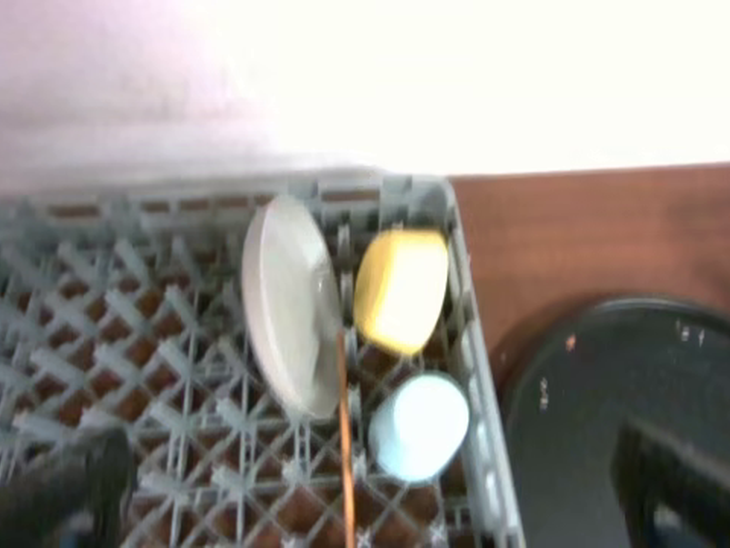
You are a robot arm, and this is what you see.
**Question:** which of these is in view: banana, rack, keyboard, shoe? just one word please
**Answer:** rack

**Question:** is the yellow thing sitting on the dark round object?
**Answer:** no, it's in the grey rack.

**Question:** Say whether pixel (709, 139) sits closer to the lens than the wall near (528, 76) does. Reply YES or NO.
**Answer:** NO

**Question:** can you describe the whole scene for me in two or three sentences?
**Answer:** a grey plastic rack with a lattice base sits on a brown wooden surface, holding a whitish round dish on its edge, a yellow item, a pale blue item and a thin orange-brown stick. to the right is a dark round object with a few small specks on it, and the background at the top is bright white. dark blurry gripper fingers show at the lower left and right edges.

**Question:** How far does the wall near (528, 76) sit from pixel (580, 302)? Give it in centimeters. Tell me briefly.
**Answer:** 24.8 cm or so.

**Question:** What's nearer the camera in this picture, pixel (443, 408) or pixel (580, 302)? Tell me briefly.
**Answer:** Pixel (443, 408) is nearer the lens.

